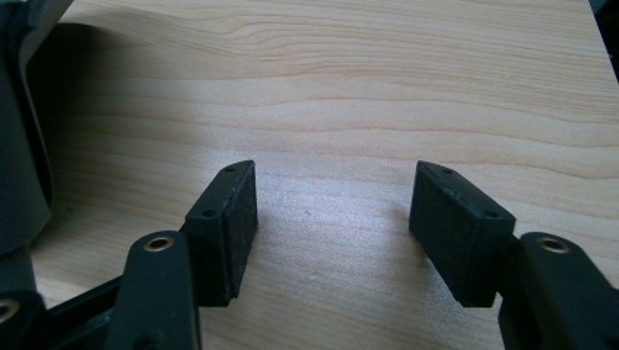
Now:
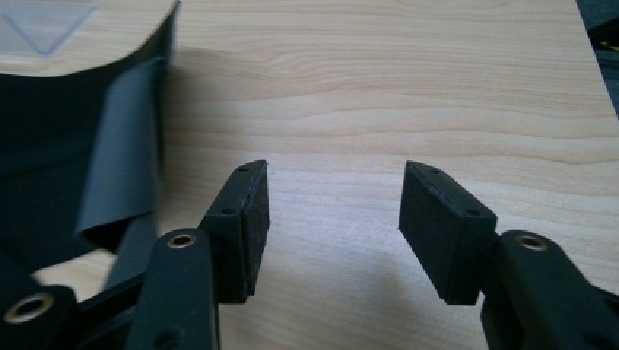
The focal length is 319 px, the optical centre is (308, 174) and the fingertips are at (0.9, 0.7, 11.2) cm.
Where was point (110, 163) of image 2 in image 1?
out of view
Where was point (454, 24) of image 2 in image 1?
[452, 3]
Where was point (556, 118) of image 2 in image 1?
[567, 122]
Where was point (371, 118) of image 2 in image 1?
[353, 111]
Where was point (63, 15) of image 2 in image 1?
out of view
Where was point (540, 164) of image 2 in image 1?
[551, 177]
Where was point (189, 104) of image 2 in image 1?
[124, 81]
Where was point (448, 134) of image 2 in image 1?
[445, 136]
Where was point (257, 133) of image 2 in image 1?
[210, 123]
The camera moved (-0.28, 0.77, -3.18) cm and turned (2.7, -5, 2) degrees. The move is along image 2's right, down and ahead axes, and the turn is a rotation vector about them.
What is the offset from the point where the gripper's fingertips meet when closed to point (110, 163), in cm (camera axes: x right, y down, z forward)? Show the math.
Same point in image 1: out of view, so can't triangulate
Depth ≈ 8.9 cm
Right of the camera = (x − centre x) × depth ÷ focal length = (110 − 308) × 8.9 ÷ 319 = -5.5 cm
Down from the camera = (y − centre y) × depth ÷ focal length = (163 − 174) × 8.9 ÷ 319 = -0.3 cm
Offset = (right, down, depth) − fingertips = (-5.5, -0.3, 8.9) − (0.9, 0.7, 11.2) = (-6.4, -1.0, -2.3) cm
Between the fingers? no
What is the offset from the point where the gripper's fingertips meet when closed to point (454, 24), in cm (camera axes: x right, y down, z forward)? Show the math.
Same point in image 1: (452, 3)
Lens distortion: small
With the camera's turn undone = (452, 3) rotated by (-2.7, 5, -2) degrees = (477, 10)
Shift in x = 477 − 454 = 23 px
Pixels from centre = 477 − 308 = 169 px
Depth = (focal length × move right − pixels from centre × move ahead) ÷ shift = (319 × (-0.28) − 169 × (-3.18)) ÷ 23 = (-89.32 − (-537.42)) ÷ 23 = 448.1 ÷ 23 = 19.5 cm
Right of the camera ≈ 9.0 cm
Down from the camera ≈ -9.3 cm
Offset = (right, down, depth) − fingertips = (9.0, -9.3, 19.5) − (0.9, 0.7, 11.2) = (8.1, -10.0, 8.3) cm
Between the fingers? no
